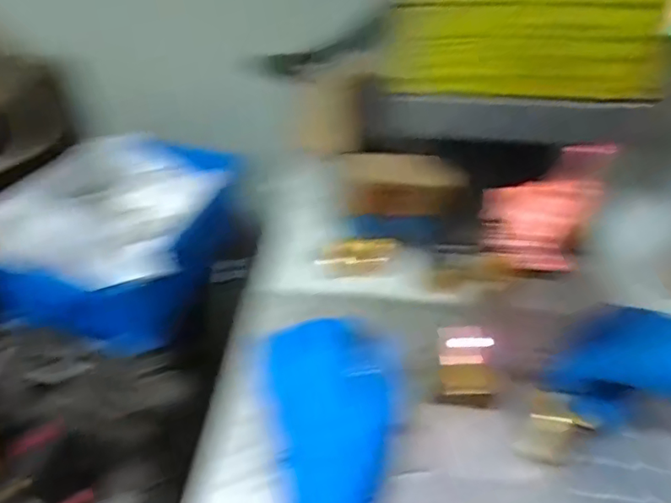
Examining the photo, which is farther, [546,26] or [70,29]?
[70,29]

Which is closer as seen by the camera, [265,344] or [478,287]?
[265,344]

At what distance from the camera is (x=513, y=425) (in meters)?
0.417

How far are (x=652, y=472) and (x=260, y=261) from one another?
1.262 feet

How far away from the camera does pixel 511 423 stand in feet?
1.371

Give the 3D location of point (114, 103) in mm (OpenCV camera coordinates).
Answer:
(-413, -277, 1007)

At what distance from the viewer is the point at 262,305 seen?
0.561 meters

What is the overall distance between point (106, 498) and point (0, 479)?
0.684ft

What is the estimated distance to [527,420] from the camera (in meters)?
0.413

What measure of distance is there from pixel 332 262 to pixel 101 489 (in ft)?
1.920

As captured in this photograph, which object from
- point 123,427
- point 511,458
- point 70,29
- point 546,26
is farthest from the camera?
point 70,29

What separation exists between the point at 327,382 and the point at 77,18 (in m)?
0.880

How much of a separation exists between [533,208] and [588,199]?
0.050 meters

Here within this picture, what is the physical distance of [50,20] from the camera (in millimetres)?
971

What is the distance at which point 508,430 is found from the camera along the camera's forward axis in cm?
41.8

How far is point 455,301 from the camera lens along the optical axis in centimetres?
54.4

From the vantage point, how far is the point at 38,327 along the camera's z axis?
0.737 m

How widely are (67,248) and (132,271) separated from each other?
0.164 metres

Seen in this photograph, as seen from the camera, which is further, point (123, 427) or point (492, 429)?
point (123, 427)

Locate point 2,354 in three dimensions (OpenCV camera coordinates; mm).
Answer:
(-438, 135, 707)

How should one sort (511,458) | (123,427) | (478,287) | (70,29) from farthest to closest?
(70,29)
(123,427)
(478,287)
(511,458)

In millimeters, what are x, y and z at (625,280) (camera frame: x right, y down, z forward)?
(319, 32, 624)

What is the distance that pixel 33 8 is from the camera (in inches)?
37.99
